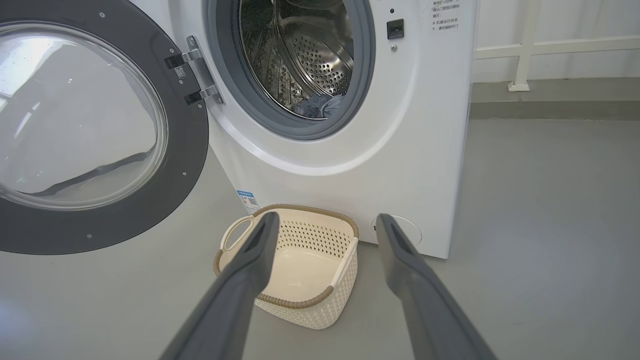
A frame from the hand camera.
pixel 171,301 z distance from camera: 59 cm
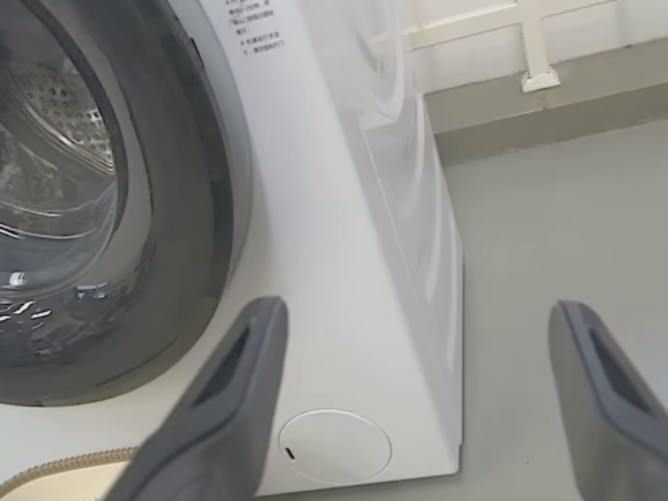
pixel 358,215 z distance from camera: 48 cm
